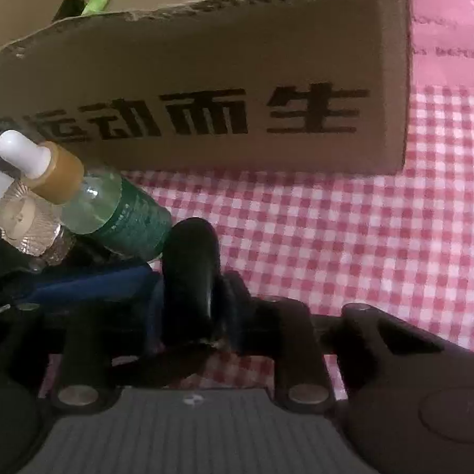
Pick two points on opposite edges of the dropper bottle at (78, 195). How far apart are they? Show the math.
Actual size ≈ 2.2 cm
Opposite edges: (65, 225), (92, 168)
Apparent size = √((92 − 65)² + (225 − 168)²) = 63 px
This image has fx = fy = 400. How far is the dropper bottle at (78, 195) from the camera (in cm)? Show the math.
Distance = focal length × actual size ÷ apparent size = 400 × 2.2 ÷ 63 = 14.0 cm
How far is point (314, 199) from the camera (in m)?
0.146
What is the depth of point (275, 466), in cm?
4.1
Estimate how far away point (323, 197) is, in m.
0.144
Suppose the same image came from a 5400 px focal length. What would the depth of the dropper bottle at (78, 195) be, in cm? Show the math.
Distance = focal length × actual size ÷ apparent size = 5400 × 2.2 ÷ 63 = 188.6 cm
